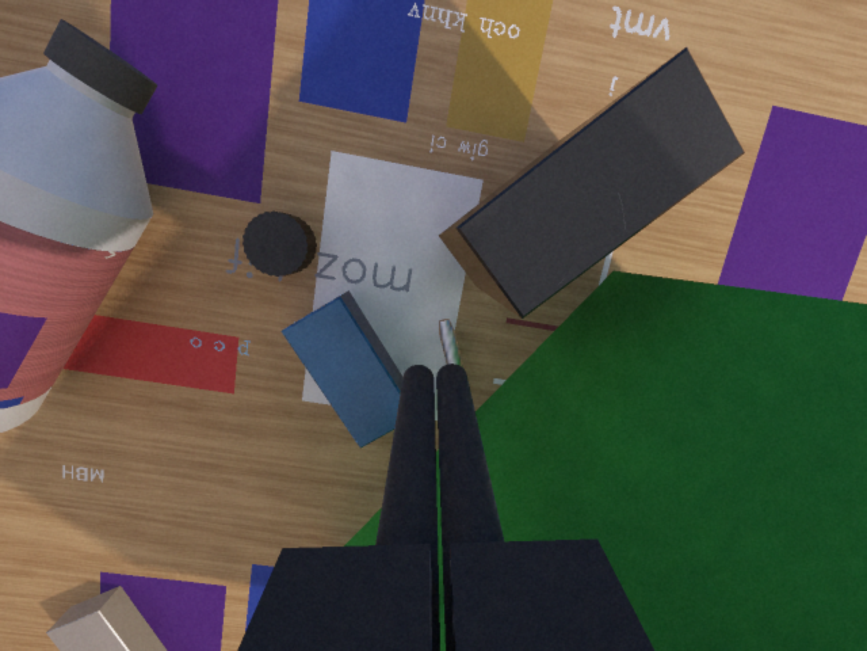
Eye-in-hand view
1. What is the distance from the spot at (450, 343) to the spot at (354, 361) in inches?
1.9in
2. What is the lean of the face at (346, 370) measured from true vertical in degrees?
90°
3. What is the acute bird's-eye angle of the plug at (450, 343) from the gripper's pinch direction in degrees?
78°
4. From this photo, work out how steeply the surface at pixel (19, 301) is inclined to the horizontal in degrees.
51°
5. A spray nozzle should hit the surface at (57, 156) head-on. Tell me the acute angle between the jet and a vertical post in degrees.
50°
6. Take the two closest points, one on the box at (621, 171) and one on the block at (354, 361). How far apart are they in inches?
2.1in
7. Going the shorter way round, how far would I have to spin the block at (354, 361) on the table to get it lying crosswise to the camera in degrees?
60°
